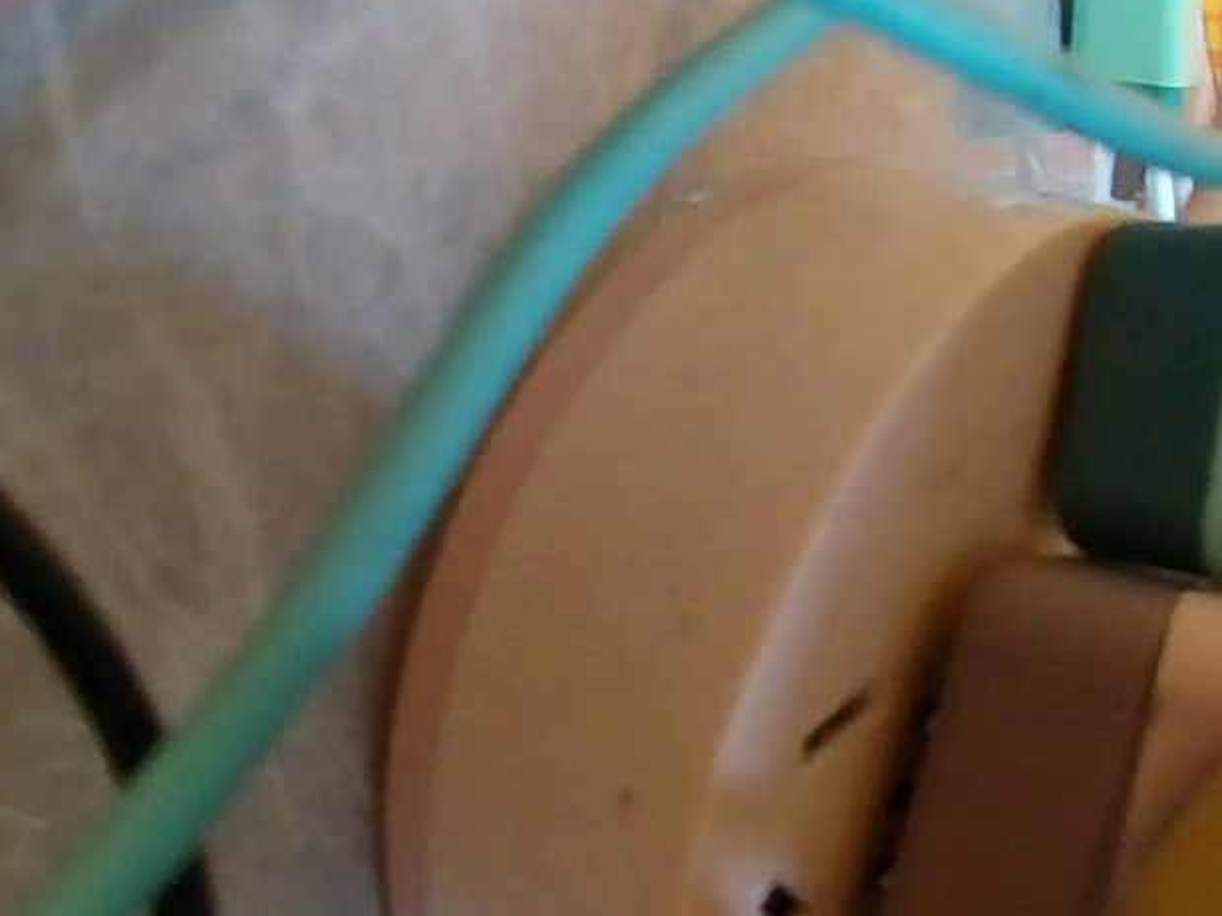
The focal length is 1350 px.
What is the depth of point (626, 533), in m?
0.083
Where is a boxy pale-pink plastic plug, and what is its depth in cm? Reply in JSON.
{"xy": [1024, 837], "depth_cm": 8.4}
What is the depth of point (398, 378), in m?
0.095
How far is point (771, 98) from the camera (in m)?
0.147
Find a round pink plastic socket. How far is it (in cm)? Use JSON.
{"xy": [646, 638], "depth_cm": 8.0}
